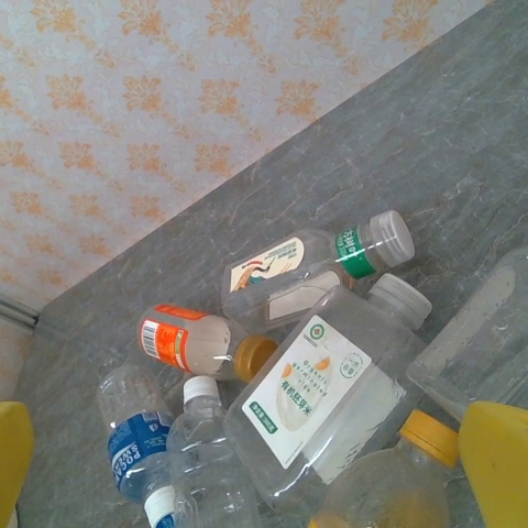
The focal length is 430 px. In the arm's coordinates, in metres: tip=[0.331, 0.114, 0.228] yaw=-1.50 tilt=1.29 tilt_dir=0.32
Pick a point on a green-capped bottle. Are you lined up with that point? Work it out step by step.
Green-capped bottle: pixel (526, 330)
Spot straight below the gripper: below the image
Offset right in the image ≈ 0.049 m
Offset up in the image ≈ 0.078 m
Image right, in the arm's axes = (cos(yaw), sin(yaw)) = (cos(-1.50), sin(-1.50)) = (0.071, -0.997)
Image up, in the arm's axes = (-sin(yaw), cos(yaw)) = (0.997, 0.071)
Move = offset right * image right + offset up * image up = 0.049 * (0.071, -0.997) + 0.078 * (0.997, 0.071) = (0.081, -0.043) m
Goal = tip + move = (0.331, 0.114) + (0.081, -0.043) = (0.412, 0.071) m
Length of the move = sqrt(0.081^2 + (-0.043)^2) = 0.092 m
Lined up (within 0.02 m)? 0.092 >= 0.02, so no
